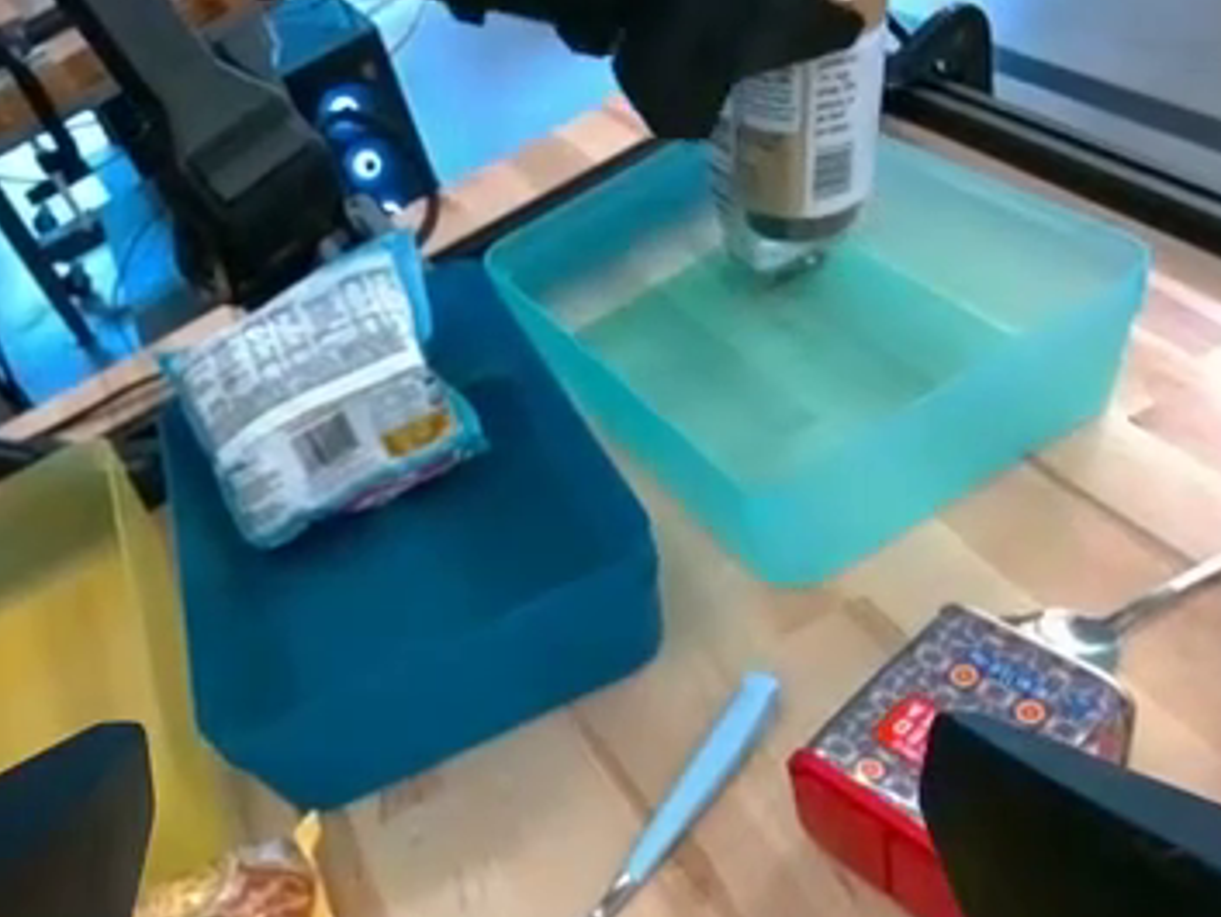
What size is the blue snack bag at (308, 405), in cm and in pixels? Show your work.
Actual size ≈ 11.5 cm
Endpoints: (210, 455), (420, 350)
Size in pixels = √((420 - 210)² + (455 - 350)²) = 235 px
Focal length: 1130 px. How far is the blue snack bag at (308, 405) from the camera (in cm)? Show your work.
Distance = focal length × actual size / size in pixels = 1130 × 11.5 / 235 = 55.3 cm
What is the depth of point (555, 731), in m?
0.45
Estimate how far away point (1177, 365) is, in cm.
46.0
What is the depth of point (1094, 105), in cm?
201.7
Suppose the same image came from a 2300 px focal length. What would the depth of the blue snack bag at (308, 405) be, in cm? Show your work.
Distance = focal length × actual size / size in pixels = 2300 × 11.5 / 235 = 112.6 cm
